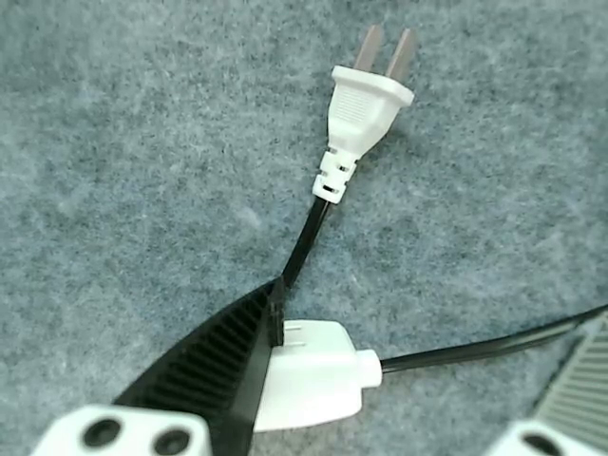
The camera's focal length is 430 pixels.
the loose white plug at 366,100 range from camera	12.1 cm
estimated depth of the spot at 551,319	13.5 cm
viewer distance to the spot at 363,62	13.4 cm
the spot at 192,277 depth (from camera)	14.1 cm
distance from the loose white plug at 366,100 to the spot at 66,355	12.8 cm
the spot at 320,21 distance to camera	13.6 cm
